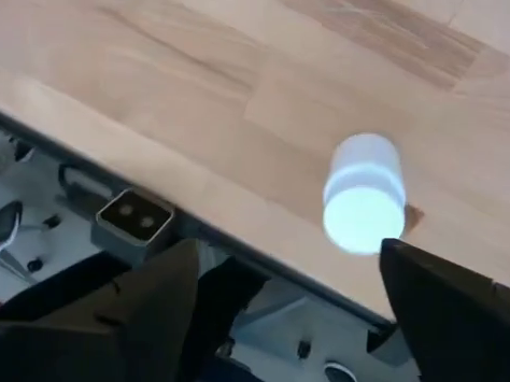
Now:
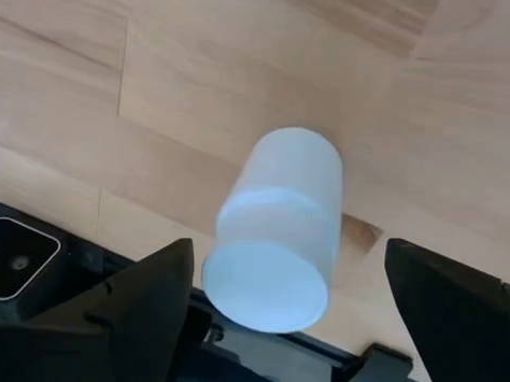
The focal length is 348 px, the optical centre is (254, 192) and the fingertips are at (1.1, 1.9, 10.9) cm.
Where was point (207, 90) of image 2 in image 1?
[312, 104]
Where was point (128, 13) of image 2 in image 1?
[267, 50]
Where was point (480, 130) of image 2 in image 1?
[499, 142]
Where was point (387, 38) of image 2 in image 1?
[438, 79]
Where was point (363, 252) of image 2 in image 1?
[409, 228]
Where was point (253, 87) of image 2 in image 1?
[345, 104]
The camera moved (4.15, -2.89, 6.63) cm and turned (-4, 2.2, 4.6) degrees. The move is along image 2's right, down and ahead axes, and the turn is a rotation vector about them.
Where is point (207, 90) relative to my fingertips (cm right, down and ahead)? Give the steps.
Same point in image 1: (312, 104)
Lens distortion: small
Without the rotation = (312, 104) rotated by (4, -2.2, -4.6) degrees = (291, 74)
Shift in x = 291 - 207 = 84 px
Pixels from centre = 291 - 254 = 37 px
Depth = (focal length * move right - pixels from centre * move ahead) / shift = (348 * 4.15 - 37 * 6.63) / 84 = (1444.2 - 245.31) / 84 = 1198.89 / 84 = 14.3 cm
Right of the camera = (x - centre x) * depth / focal length = (207 - 254) * 14.3 / 348 = -1.9 cm
Down from the camera = (y - centre y) * depth / focal length = (90 - 192) * 14.3 / 348 = -4.2 cm
Offset = (right, down, depth) - fingertips = (-1.9, -4.2, 14.3) - (1.1, 1.9, 10.9) = (-3.0, -6.1, 3.4) cm
Between the fingers? no
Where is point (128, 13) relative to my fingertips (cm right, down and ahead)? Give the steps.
Same point in image 1: (267, 50)
Lens distortion: small
Without the rotation = (267, 50) rotated by (4, -2.2, -4.6) degrees = (241, 21)
Shift in x = 241 - 128 = 113 px
Pixels from centre = 241 - 254 = -13 px
Depth = (focal length * move right - pixels from centre * move ahead) / shift = (348 * 4.15 - (-13) * 6.63) / 113 = (1444.2 - (-86.19)) / 113 = 1530.39 / 113 = 13.5 cm
Right of the camera = (x - centre x) * depth / focal length = (128 - 254) * 13.5 / 348 = -4.9 cm
Down from the camera = (y - centre y) * depth / focal length = (13 - 192) * 13.5 / 348 = -6.9 cm
Offset = (right, down, depth) - fingertips = (-4.9, -6.9, 13.5) - (1.1, 1.9, 10.9) = (-6.0, -8.8, 2.6) cm
Between the fingers? no
